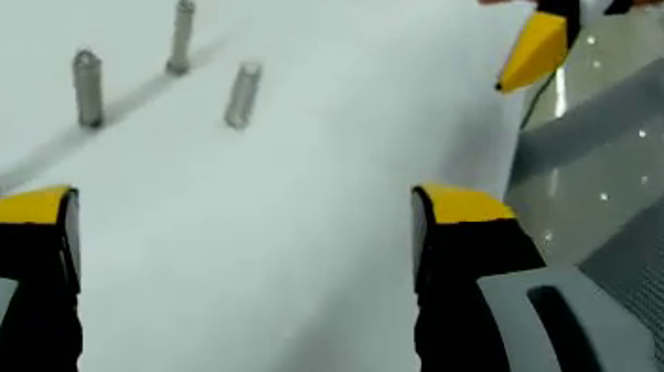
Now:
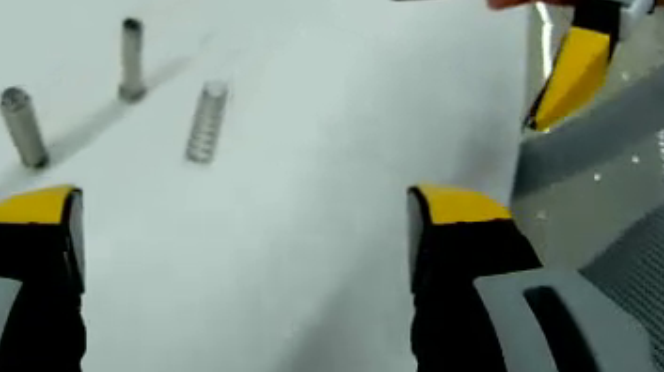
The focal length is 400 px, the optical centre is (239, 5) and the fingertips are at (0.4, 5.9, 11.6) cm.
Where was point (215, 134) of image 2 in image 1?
[250, 109]
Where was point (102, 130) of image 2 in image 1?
[149, 100]
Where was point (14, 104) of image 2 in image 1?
[86, 63]
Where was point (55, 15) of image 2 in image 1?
out of view
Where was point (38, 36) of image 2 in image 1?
[90, 16]
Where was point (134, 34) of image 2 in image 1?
[185, 14]
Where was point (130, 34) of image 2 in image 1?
[182, 13]
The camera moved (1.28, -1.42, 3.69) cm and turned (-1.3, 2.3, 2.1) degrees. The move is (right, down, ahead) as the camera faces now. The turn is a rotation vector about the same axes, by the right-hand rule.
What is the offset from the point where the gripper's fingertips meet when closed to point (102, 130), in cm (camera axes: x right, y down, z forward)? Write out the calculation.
Same point in image 1: (149, 100)
Lens distortion: too large to triangulate
Estimated depth ≈ 21.0 cm
Right of the camera ≈ -7.8 cm
Down from the camera ≈ 7.1 cm
Offset = (right, down, depth) - fingertips = (-7.8, 7.1, 21.0) - (0.4, 5.9, 11.6) = (-8.2, 1.2, 9.4) cm
Between the fingers? no
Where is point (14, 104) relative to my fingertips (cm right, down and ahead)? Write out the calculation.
Same point in image 1: (86, 63)
Lens distortion: too large to triangulate
Estimated depth ≈ 14.9 cm
Right of the camera ≈ -9.7 cm
Down from the camera ≈ 4.2 cm
Offset = (right, down, depth) - fingertips = (-9.7, 4.2, 14.9) - (0.4, 5.9, 11.6) = (-10.1, -1.7, 3.3) cm
Between the fingers? no
